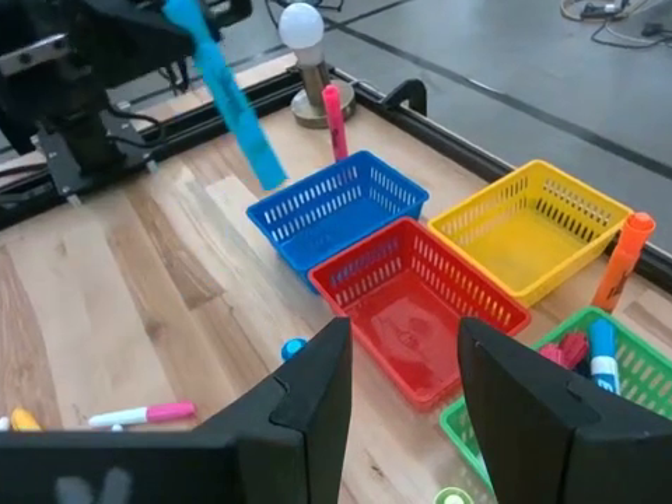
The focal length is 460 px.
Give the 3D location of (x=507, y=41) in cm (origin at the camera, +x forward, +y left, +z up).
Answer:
(270.9, -104.8, 128.7)

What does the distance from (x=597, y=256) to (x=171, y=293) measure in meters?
0.422

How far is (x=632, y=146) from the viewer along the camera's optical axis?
186.6 centimetres

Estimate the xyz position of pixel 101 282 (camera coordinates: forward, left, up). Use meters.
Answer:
(0.505, 0.254, -0.033)

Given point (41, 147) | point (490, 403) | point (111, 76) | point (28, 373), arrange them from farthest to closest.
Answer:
point (41, 147)
point (28, 373)
point (111, 76)
point (490, 403)

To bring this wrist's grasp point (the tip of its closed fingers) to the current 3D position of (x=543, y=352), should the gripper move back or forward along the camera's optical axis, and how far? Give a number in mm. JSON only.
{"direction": "forward", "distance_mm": 196}

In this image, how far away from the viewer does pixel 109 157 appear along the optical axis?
2.048 ft

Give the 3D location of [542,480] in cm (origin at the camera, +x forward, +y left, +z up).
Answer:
(6.5, -3.1, -3.4)

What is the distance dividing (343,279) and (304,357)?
1.092 ft

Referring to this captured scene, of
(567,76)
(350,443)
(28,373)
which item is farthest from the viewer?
(567,76)

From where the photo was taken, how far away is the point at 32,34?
265mm

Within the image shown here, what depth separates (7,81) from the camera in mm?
262

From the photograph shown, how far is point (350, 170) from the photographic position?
509 mm

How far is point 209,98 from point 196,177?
0.689 feet

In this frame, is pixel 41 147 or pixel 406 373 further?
pixel 41 147

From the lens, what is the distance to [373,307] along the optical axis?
426mm

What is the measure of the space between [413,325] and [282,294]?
13.5 centimetres

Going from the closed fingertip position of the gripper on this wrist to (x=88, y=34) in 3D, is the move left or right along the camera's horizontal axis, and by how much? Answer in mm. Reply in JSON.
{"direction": "left", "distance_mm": 159}

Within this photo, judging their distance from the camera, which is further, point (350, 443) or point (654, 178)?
point (654, 178)

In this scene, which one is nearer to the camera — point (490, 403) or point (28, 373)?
point (490, 403)

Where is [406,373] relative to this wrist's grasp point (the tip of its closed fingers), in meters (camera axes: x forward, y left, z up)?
(0.266, -0.042, -0.082)

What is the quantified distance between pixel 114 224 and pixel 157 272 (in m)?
0.120

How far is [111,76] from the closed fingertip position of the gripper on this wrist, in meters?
0.266

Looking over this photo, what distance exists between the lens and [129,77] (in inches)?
11.37

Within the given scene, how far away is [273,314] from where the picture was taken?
17.30 inches

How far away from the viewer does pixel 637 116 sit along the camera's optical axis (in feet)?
6.570

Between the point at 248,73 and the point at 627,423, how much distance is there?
837 millimetres
